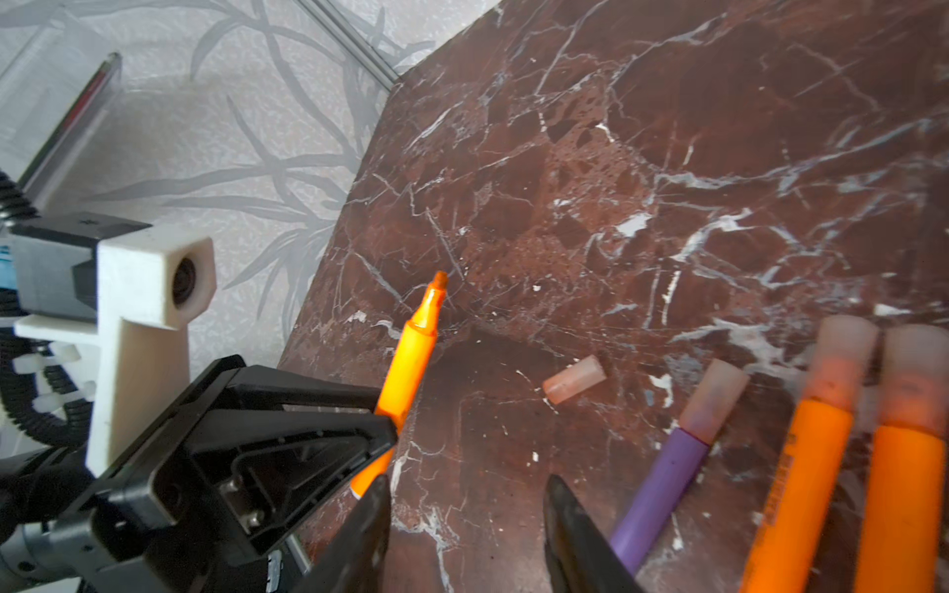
In the camera view, is neither 'the gripper is right of the purple marker pen at (713, 400)' nor 'the purple marker pen at (713, 400) is left of the gripper' false? Answer: No
The orange pen at (818, 433) would end up on which side, left or right, if the picture were turned through 180°? Answer: Left
The purple marker pen at (713, 400) lands on which side, right or left, if the image is flipped top-to-bottom? Answer: Right
